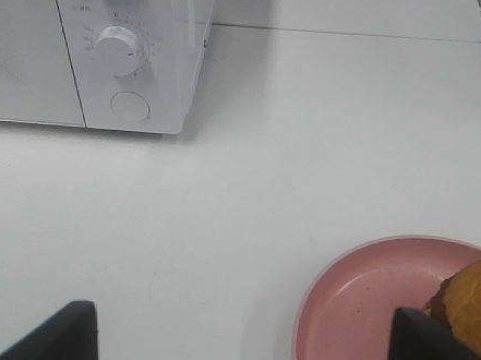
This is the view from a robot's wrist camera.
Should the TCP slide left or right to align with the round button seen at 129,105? Left
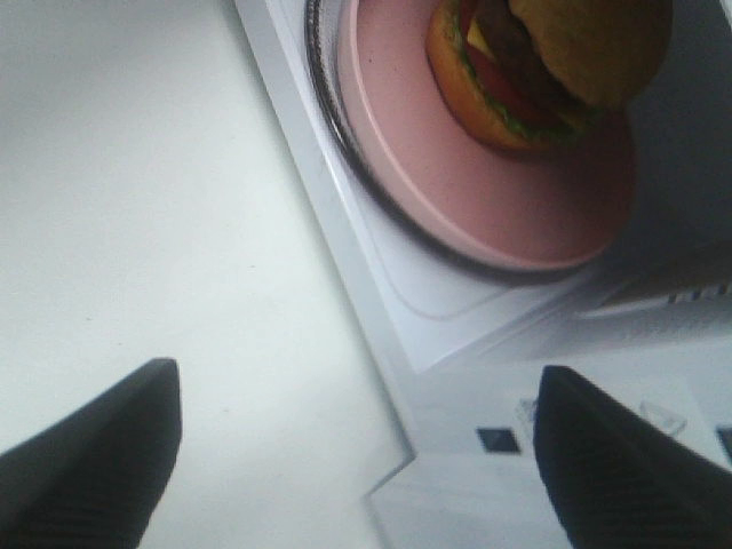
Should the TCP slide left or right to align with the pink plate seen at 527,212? Right
